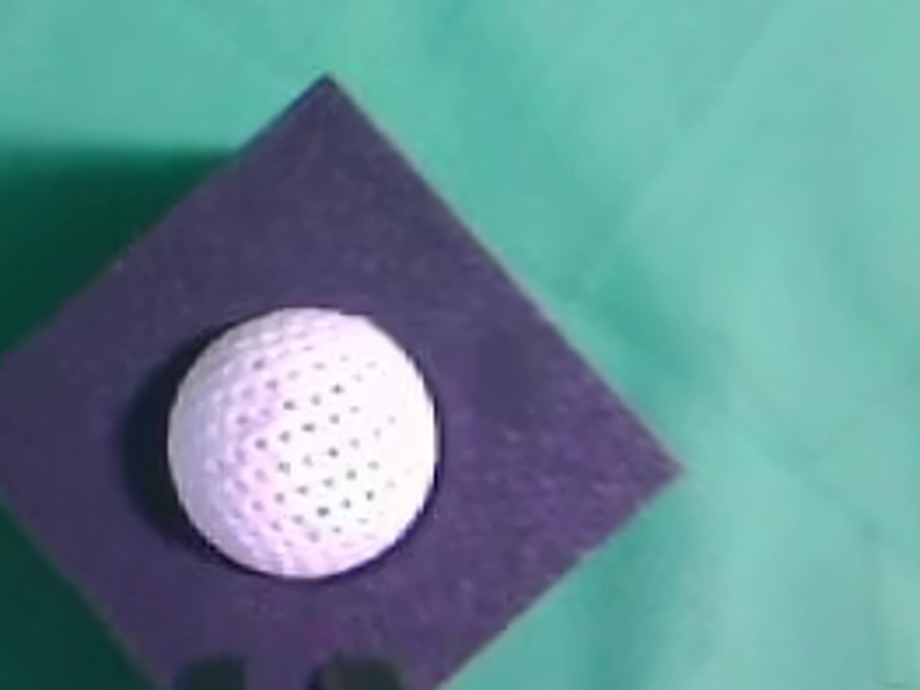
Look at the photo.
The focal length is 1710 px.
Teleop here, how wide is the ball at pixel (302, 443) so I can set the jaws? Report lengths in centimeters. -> 4.1
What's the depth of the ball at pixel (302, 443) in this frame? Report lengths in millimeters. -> 256
